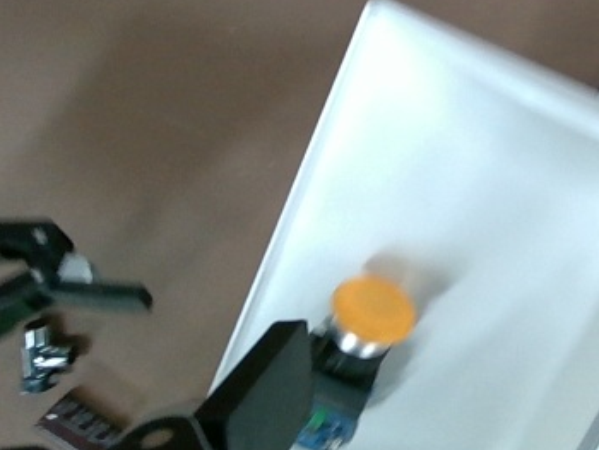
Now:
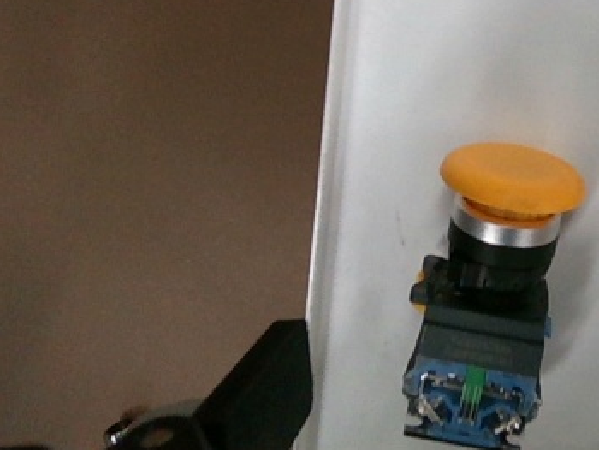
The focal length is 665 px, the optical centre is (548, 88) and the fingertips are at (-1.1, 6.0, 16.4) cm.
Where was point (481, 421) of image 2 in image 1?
[316, 439]
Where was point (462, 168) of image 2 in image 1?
[345, 299]
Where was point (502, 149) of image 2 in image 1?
[372, 289]
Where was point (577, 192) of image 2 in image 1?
[406, 328]
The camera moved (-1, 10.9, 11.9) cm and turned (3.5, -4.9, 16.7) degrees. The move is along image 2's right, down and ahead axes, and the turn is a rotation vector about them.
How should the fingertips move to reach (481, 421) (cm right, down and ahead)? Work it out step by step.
Match in image 1: (316, 439)
Lens distortion: small
Corrected for the turn = (316, 439) rotated by (-3.5, 4.9, -16.7) degrees = (487, 530)
Disparity in y = 530 − 421 = 109 px
Pixels from centre = 530 − 88 = 442 px
Depth = (focal length × move down − pixels from centre × move ahead) ÷ disparity = (665 × 10.9 − 442 × 11.9) ÷ 109 = (7248.5 − 5259.8) ÷ 109 = 1988.7 ÷ 109 = 18.2 cm
Right of the camera = (x − centre x) × depth ÷ focal length = (481 − 548) × 18.2 ÷ 665 = -1.8 cm
Down from the camera = (y − centre y) × depth ÷ focal length = (421 − 88) × 18.2 ÷ 665 = 9.1 cm
Offset = (right, down, depth) − fingertips = (-1.8, 9.1, 18.2) − (-1.1, 6.0, 16.4) = (-0.7, 3.1, 1.8) cm
Is that point where the fingertips would close? no
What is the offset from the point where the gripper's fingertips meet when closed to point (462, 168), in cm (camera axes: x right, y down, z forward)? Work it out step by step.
Match in image 1: (345, 299)
Lens distortion: small
Corrected for the turn = (345, 299) rotated by (-3.5, 4.9, -16.7) degrees = (476, 382)
Disparity in y = 382 − 168 = 214 px
Pixels from centre = 382 − 88 = 294 px
Depth = (focal length × move down − pixels from centre × move ahead) ÷ disparity = (665 × 10.9 − 294 × 11.9) ÷ 214 = (7248.5 − 3498.6) ÷ 214 = 3749.9 ÷ 214 = 17.5 cm
Right of the camera = (x − centre x) × depth ÷ focal length = (462 − 548) × 17.5 ÷ 665 = -2.3 cm
Down from the camera = (y − centre y) × depth ÷ focal length = (168 − 88) × 17.5 ÷ 665 = 2.1 cm
Offset = (right, down, depth) − fingertips = (-2.3, 2.1, 17.5) − (-1.1, 6.0, 16.4) = (-1.2, -3.9, 1.1) cm
Is that point where the fingertips would close? no
